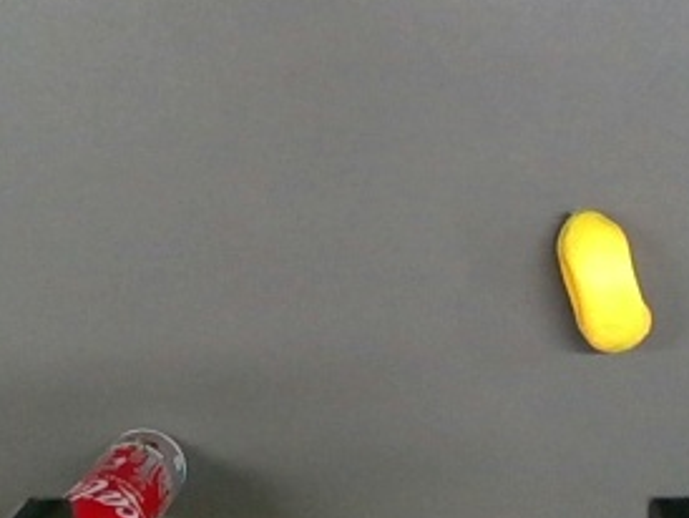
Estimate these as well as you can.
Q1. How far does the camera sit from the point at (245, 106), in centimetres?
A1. The depth of the point at (245, 106) is 60.0 centimeters.

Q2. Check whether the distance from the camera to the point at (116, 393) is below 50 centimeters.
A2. no

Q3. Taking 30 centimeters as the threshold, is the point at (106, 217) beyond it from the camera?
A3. yes

